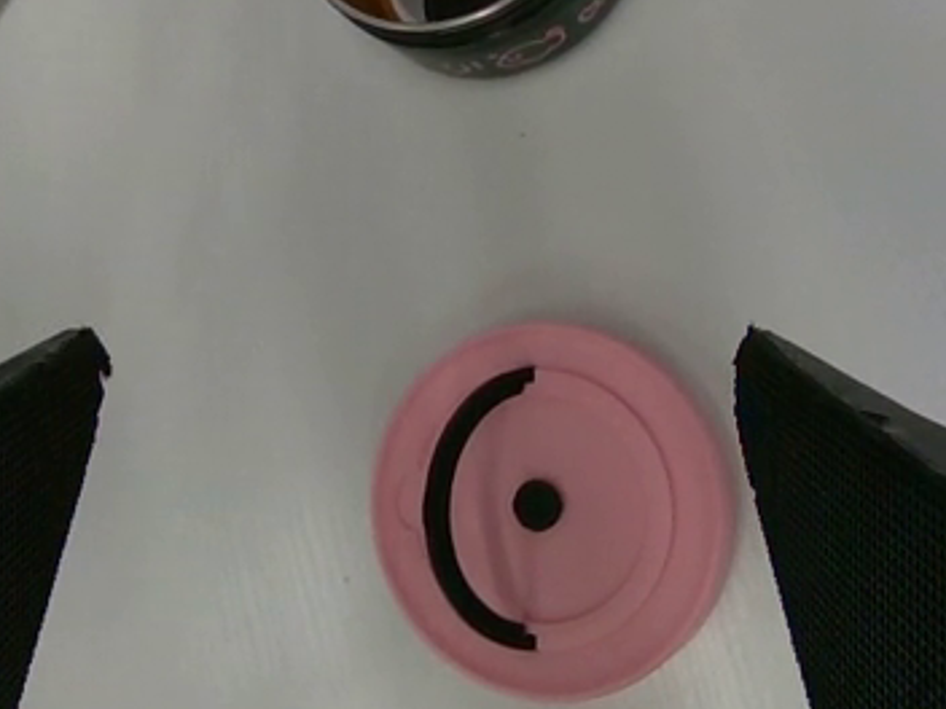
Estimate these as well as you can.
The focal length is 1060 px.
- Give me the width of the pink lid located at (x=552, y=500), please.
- 0.12 m
